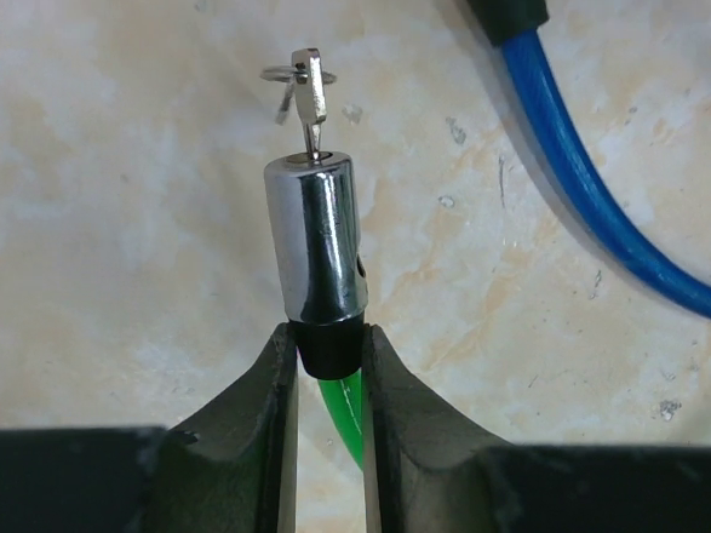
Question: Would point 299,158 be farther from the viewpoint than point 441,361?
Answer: No.

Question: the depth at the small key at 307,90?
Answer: 5.1 inches.

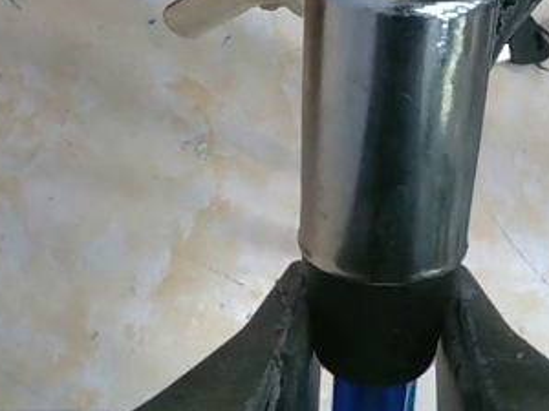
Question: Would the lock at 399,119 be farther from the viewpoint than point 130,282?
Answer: No.

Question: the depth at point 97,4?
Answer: 13.9 inches.

